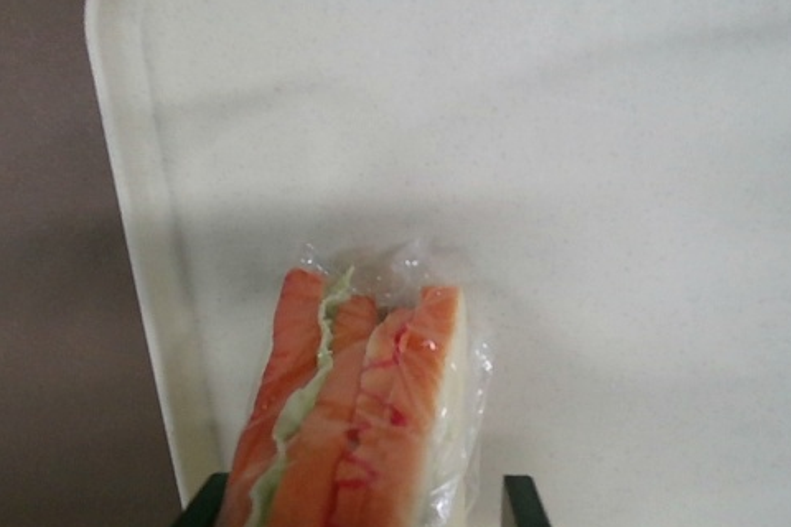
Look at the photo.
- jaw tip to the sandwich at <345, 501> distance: 3.6 centimetres.
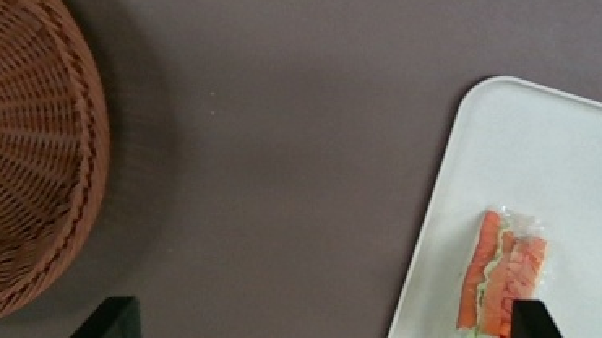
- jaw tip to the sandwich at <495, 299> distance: 25.9 centimetres.
